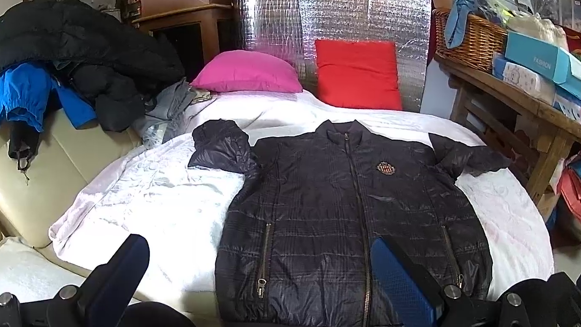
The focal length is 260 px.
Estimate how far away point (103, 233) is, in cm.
47.2
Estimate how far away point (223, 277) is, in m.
0.368
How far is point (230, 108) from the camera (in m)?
0.917
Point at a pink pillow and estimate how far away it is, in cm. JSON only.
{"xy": [235, 70], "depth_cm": 90.1}
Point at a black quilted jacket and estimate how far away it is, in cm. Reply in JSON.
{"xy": [298, 293], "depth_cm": 34.2}
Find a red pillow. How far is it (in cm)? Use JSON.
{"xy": [357, 75], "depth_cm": 107.7}
